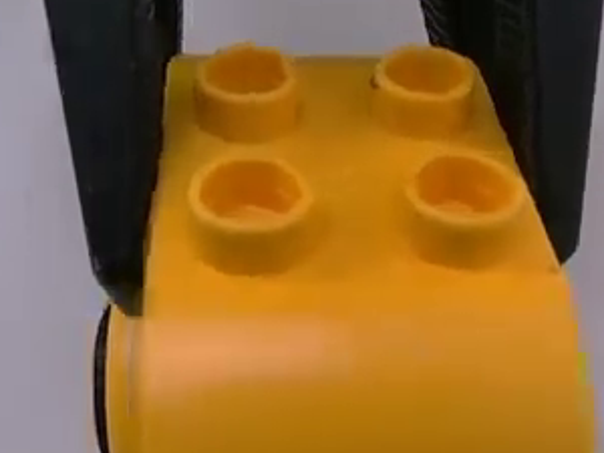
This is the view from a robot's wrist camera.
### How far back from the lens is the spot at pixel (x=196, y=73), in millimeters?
Approximately 79 millimeters.

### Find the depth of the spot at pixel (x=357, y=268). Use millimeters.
I'd estimate 63 millimeters.

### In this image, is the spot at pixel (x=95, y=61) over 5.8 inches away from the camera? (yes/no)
No.

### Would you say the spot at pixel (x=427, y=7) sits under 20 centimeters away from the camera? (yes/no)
Yes.

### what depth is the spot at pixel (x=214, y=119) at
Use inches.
Depth: 3.0 inches.

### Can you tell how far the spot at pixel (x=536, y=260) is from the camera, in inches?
It's about 2.5 inches away.

